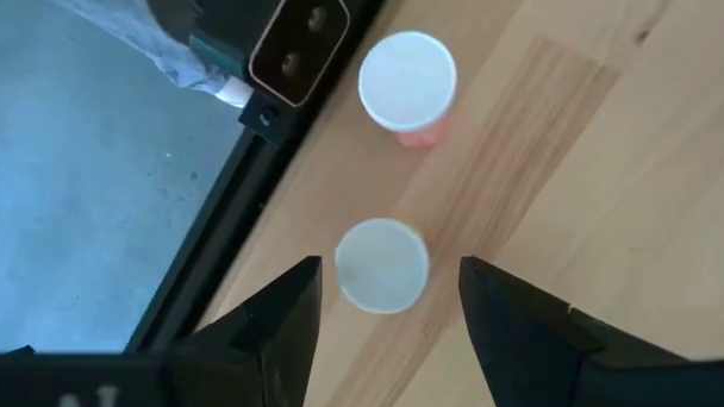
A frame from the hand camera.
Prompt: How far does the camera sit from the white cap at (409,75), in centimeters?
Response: 10.2 centimetres

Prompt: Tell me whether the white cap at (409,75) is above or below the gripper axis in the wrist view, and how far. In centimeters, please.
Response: 5.4 centimetres up

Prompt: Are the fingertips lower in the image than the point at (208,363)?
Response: no

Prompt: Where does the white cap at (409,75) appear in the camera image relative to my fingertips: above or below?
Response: above

